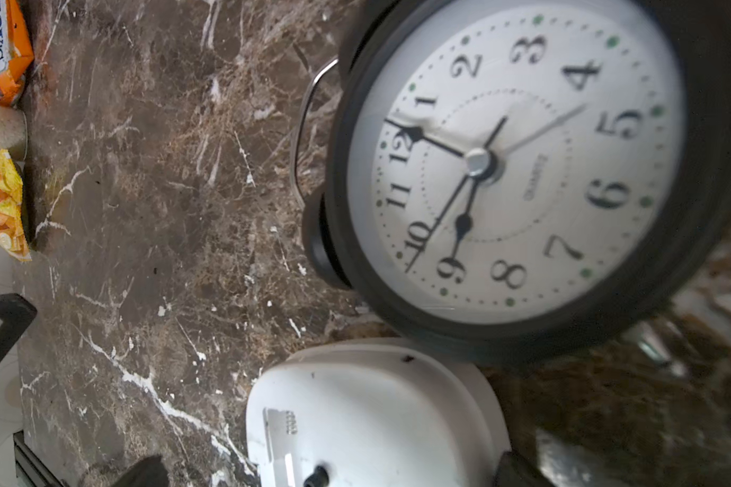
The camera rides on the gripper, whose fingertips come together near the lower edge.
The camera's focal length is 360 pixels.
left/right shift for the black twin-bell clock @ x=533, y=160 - right 4.3 centimeters
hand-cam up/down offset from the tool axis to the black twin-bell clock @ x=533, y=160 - up 7.3 centimeters
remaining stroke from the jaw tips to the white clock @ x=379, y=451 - 0.7 centimeters
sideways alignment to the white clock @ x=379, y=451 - right 1.3 centimeters
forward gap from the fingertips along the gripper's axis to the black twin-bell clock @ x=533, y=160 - 1.6 centimeters
